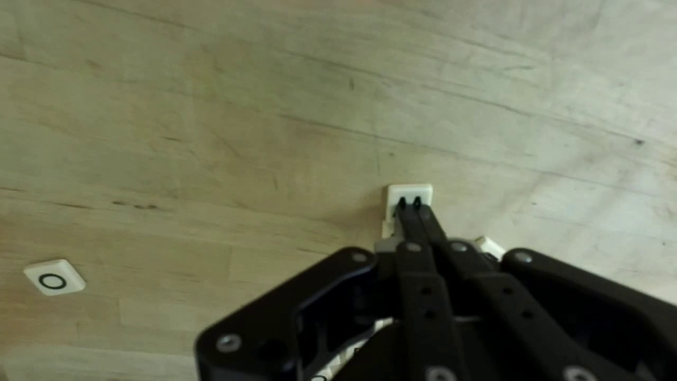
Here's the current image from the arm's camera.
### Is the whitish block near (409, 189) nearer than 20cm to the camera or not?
yep

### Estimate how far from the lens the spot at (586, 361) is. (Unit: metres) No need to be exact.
0.07

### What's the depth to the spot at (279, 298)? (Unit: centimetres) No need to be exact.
10

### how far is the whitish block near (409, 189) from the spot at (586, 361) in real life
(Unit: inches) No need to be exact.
4

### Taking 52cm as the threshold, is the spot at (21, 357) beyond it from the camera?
nope

